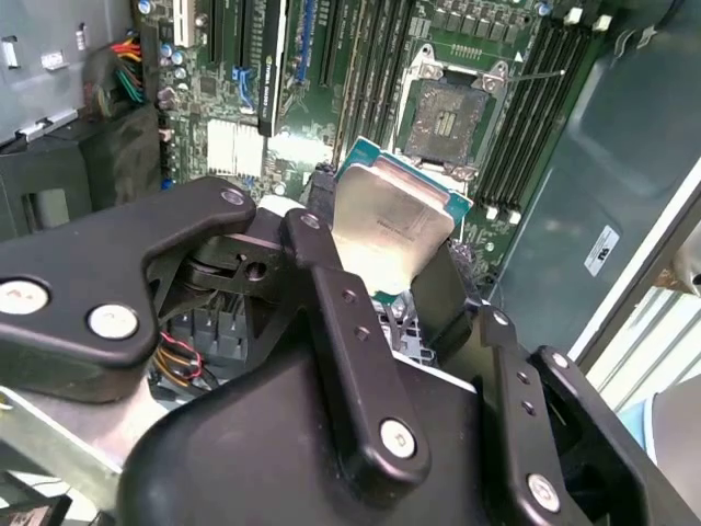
(1) quick q: the surface at (334, 354) under 0.1 meters from the cam? Write 1 for yes and 0 for no.
Solution: 1
(2) Tell me which of the surface at (27, 347) and the surface at (398, 195) is more distant from the lens.
Solution: surface at (398, 195)
(3) Looking at this photo, what's the depth of the surface at (78, 393) (m)? No need to be exact. Just the number.
Solution: 0.06
(4) Camera distance of the surface at (287, 161) (m)? No need to be exact. Just the number.
Solution: 0.36
